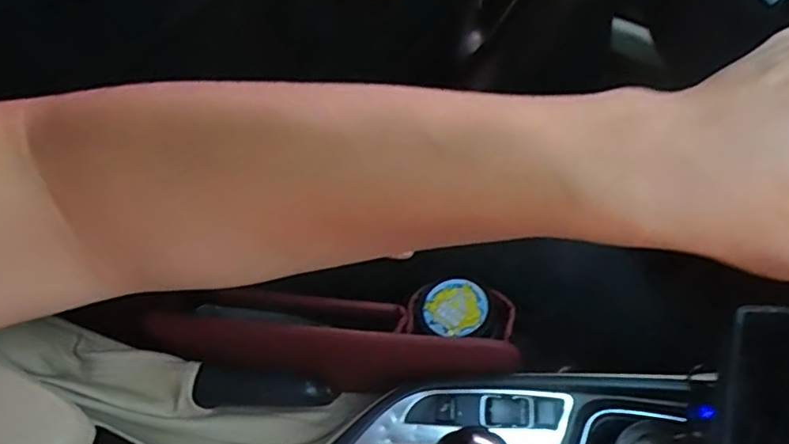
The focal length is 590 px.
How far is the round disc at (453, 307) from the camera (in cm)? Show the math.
Opposite edges: (418, 308), (489, 307)
Real size ≈ 5.5 cm
Size in the image = sqrt((489 - 418)^2 + (308 - 307)^2) = 71 px
Depth = focal length * real size / size in the image = 590 * 5.5 / 71 = 45.7 cm
